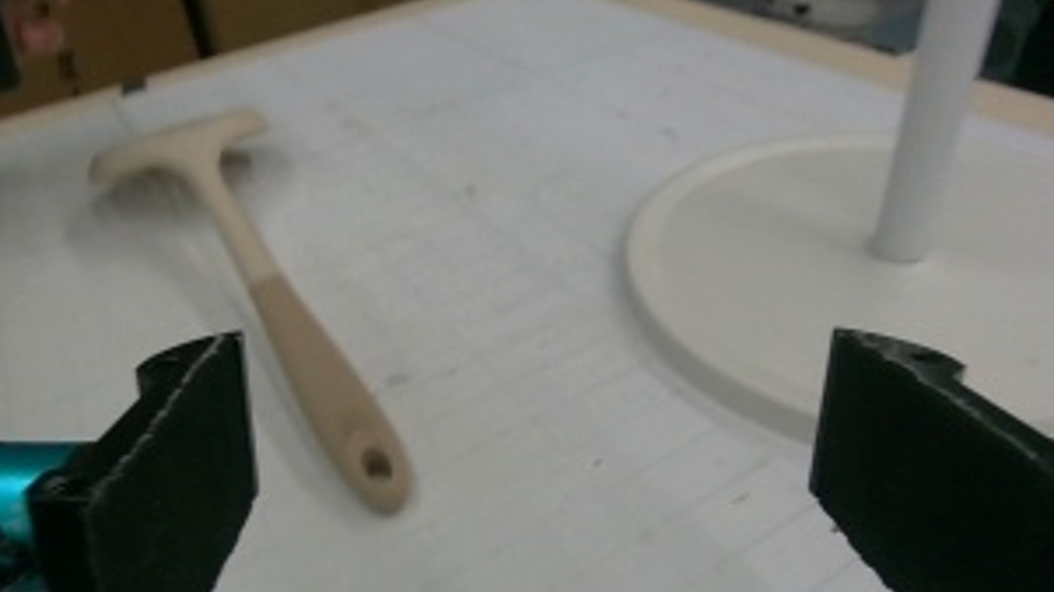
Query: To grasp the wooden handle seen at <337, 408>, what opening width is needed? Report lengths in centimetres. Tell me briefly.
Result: Approximately 2.2 cm.
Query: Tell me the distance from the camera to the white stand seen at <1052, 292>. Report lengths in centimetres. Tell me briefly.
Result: Maybe 26.3 cm.
